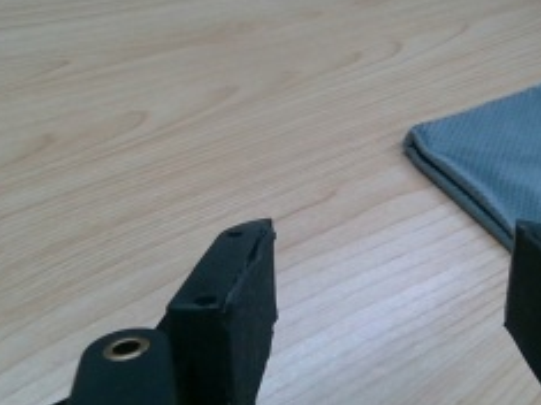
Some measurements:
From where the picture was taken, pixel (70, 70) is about 28.7 centimetres away.
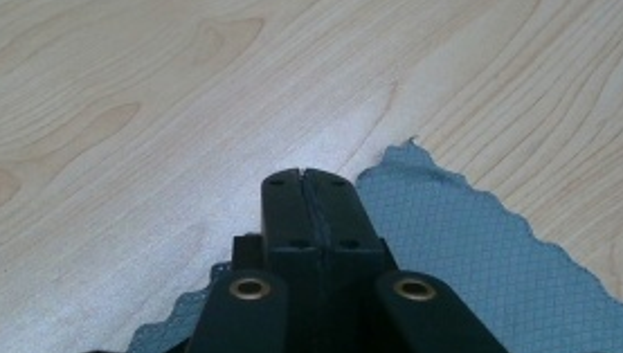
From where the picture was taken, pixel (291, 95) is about 19.7 centimetres away.
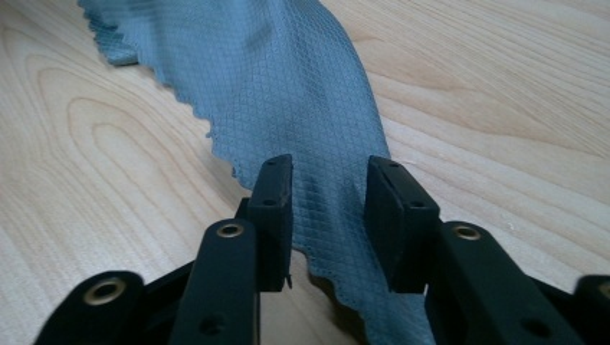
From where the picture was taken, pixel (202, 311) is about 4.8 centimetres away.
